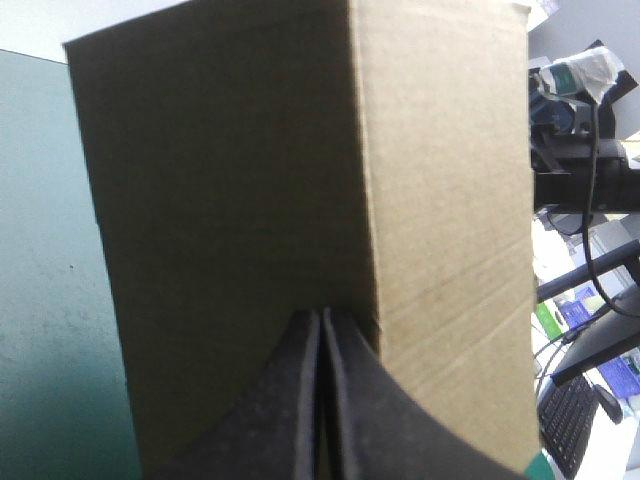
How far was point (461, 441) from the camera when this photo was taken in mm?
66

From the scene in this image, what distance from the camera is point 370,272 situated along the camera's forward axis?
118 mm

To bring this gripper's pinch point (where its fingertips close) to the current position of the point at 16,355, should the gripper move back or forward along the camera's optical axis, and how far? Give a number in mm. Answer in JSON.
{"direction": "forward", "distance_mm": 260}

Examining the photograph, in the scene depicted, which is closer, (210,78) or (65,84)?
(210,78)

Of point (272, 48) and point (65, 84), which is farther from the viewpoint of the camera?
point (65, 84)

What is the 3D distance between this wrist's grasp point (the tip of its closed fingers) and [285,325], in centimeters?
1.6

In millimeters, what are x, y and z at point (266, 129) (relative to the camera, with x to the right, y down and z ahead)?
(-12, -22, 124)

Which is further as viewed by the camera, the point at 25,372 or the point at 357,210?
the point at 25,372

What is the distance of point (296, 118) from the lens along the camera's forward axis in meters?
0.119

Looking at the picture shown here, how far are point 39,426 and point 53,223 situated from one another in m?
0.181

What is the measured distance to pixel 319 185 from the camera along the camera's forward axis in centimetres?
12.0

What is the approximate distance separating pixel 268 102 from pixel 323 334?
5.8 cm

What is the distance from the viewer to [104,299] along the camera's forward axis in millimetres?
454

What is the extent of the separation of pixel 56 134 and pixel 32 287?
0.602 ft

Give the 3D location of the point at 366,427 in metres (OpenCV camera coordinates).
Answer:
(0.007, 0.030, 0.070)

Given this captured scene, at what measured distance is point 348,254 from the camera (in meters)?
0.120

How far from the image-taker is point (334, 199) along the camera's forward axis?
118 mm

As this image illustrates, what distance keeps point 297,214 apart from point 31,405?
347 millimetres

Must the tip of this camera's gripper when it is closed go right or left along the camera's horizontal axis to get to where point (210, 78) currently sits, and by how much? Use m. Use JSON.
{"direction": "left", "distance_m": 0.029}

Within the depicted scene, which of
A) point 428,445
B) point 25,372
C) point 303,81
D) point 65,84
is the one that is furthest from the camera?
point 65,84

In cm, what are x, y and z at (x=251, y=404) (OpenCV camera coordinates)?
(-1.0, 2.9, 7.7)

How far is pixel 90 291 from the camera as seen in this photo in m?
0.449

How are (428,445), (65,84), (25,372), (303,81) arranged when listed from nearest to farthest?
(428,445)
(303,81)
(25,372)
(65,84)

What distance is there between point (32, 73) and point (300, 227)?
1.796 ft

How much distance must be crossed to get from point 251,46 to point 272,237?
48mm

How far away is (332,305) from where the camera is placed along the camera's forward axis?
0.406 feet

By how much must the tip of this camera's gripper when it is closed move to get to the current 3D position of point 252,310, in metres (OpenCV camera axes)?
(-0.019, -0.005, 0.018)
